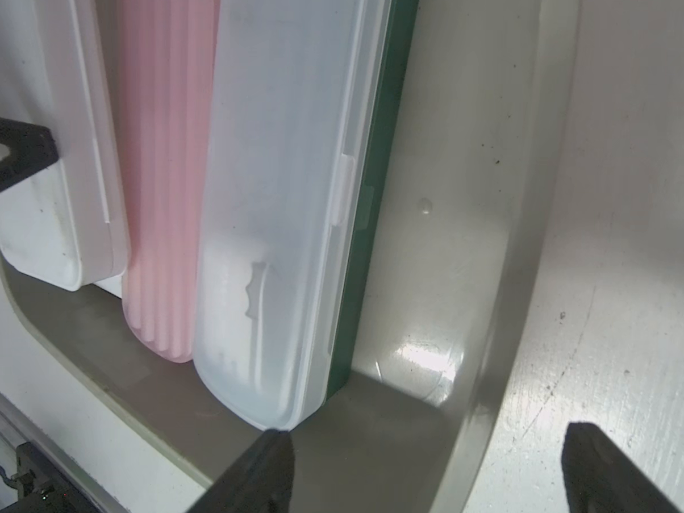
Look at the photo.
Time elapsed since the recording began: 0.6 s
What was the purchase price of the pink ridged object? The photo cannot tell.
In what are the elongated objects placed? They are placed inside a smooth grey container with raised sides.
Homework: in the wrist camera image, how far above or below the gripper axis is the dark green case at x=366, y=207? up: 1.7 centimeters
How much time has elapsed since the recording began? 0.6 s
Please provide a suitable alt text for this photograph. Several elongated cases stand side by side in a grey container, seen from above between two dark gripper fingers.
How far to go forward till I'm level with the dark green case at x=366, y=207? 8.7 centimeters
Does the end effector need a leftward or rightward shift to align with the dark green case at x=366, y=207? left
